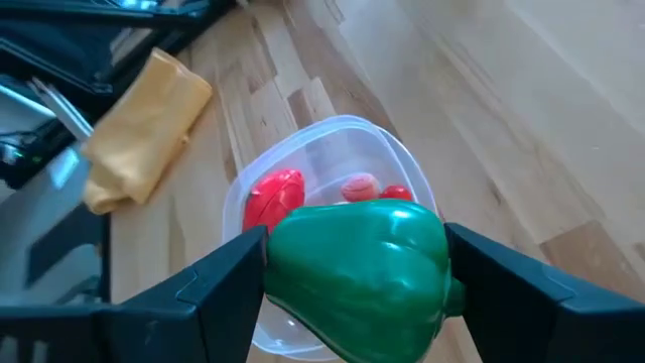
Which is closer: point (294, 127), the green toy pepper located at (359, 263)?
Answer: green toy pepper located at (359, 263)
How much more remote from the camera is point (284, 99) than point (390, 290) in m?
Answer: 0.294
How much distance separates the camera from point (181, 290) in m?
Answer: 0.064
